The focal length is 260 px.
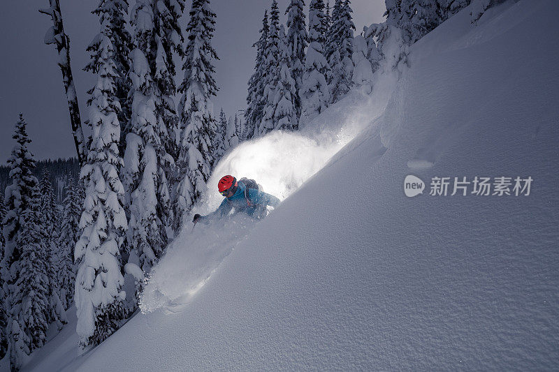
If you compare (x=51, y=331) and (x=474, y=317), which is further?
(x=51, y=331)

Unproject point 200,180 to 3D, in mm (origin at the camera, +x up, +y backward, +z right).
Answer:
(275, -12891, -3861)

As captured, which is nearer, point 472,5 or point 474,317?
point 474,317

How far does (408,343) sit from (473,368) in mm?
297

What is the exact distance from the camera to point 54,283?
21.9 meters

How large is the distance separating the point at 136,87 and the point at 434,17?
20014 millimetres

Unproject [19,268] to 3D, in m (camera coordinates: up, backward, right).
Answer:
(-5.46, -17.39, -17.25)

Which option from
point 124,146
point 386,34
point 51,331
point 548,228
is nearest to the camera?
point 548,228

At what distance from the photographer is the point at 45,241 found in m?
18.5

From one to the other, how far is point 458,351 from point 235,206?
6051mm

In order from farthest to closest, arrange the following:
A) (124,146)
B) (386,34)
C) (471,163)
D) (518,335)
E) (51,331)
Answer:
(51,331) → (124,146) → (386,34) → (471,163) → (518,335)

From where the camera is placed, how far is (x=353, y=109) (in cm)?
1120

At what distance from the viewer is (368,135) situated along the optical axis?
4887 mm

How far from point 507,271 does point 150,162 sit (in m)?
11.6

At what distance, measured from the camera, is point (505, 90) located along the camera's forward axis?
310cm

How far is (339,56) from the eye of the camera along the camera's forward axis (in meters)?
24.3

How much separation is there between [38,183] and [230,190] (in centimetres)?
1645

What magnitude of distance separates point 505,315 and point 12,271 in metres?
25.2

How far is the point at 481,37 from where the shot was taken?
4895 mm

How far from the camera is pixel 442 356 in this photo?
4.08 feet

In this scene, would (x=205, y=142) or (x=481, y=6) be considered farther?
(x=205, y=142)

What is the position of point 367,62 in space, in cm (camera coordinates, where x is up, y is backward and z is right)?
(484, -1027, 343)

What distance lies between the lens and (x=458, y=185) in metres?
2.32
